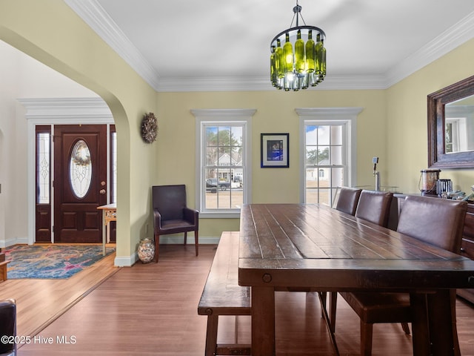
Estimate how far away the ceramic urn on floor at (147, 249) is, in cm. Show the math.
Opposite edges: (145, 238), (145, 263)
Actual size ~ 35.5 cm
Size in pixels = 263 - 238 = 25 px
Focal length ~ 240 px
Depth = focal length * actual size / size in pixels = 240 * 35.5 / 25 = 340.8 cm
